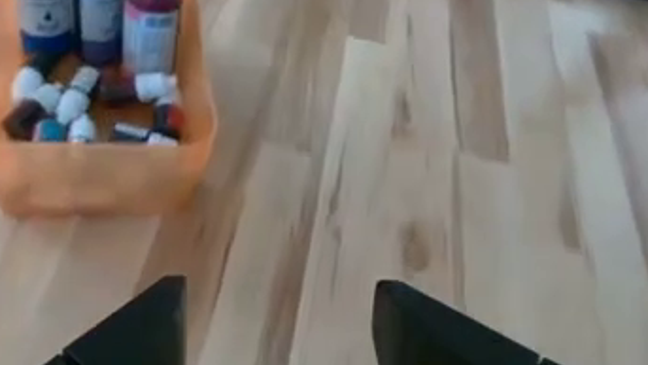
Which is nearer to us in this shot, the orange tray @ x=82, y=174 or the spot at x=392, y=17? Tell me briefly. The orange tray @ x=82, y=174.
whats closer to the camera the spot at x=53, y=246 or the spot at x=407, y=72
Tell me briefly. Going with the spot at x=53, y=246.
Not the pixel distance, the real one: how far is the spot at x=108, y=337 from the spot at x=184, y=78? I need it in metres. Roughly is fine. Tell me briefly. ~0.33 m
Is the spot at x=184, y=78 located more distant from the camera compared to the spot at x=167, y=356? Yes
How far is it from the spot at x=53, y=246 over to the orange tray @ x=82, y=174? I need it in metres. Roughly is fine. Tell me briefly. It comes to 0.05 m.
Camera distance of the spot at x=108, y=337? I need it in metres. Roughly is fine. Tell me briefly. Roughly 0.07 m.
